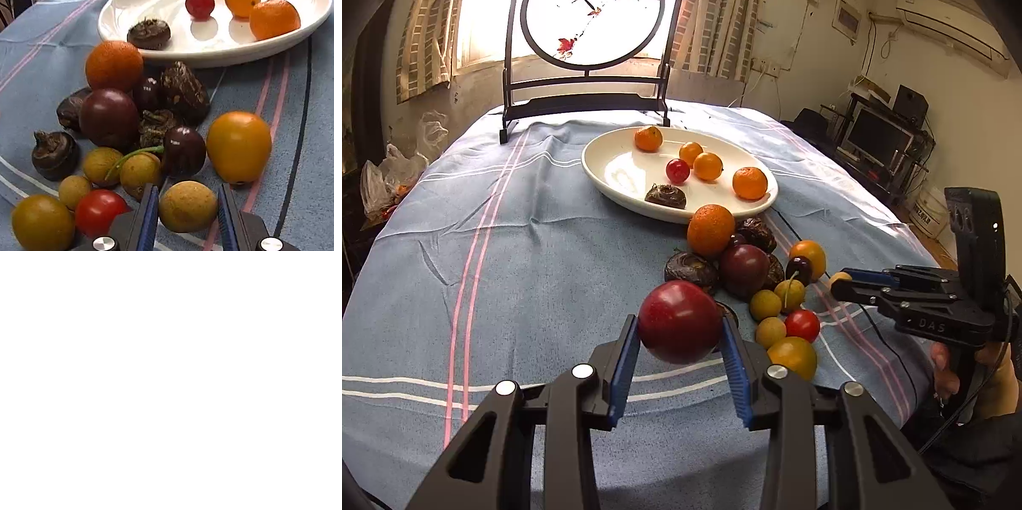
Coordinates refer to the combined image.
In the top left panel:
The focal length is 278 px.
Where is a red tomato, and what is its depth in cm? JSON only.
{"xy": [99, 212], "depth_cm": 13.6}
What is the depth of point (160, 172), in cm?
15.3
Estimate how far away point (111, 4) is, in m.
0.31
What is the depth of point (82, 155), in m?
0.20
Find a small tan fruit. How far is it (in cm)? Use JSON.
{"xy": [187, 206], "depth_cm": 11.0}
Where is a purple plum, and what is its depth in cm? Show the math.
Pixel: (109, 117)
Endpoints: (109, 89), (109, 147)
Size in pixels = 147 - 89 = 58 px
Real size ~ 3.7 cm
Distance from the camera = focal length * real size / size in pixels = 278 * 3.7 / 58 = 17.7 cm
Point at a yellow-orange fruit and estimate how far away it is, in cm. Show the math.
Pixel: (239, 147)
Endpoints: (236, 110), (242, 184)
Size in pixels = sqrt((242 - 236)**2 + (184 - 110)**2) = 74 px
Real size ~ 4.1 cm
Distance from the camera = focal length * real size / size in pixels = 278 * 4.1 / 74 = 15.4 cm
